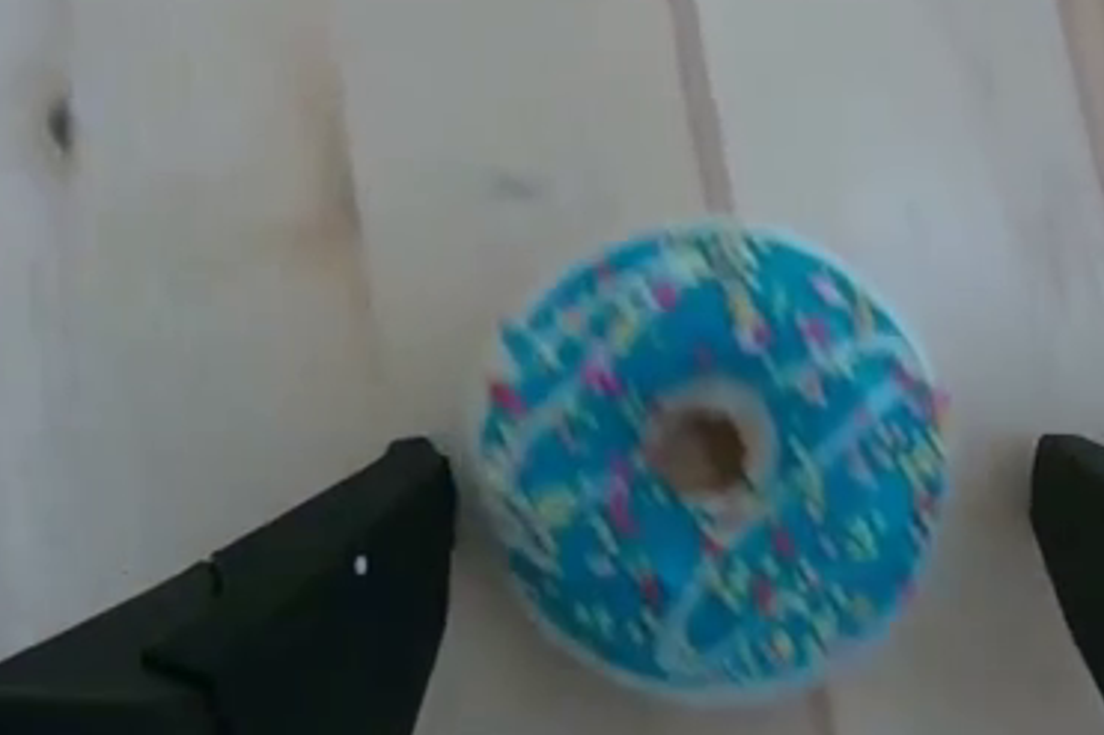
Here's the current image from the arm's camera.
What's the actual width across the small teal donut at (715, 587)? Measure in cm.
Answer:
4.4
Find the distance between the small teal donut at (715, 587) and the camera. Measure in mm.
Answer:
90
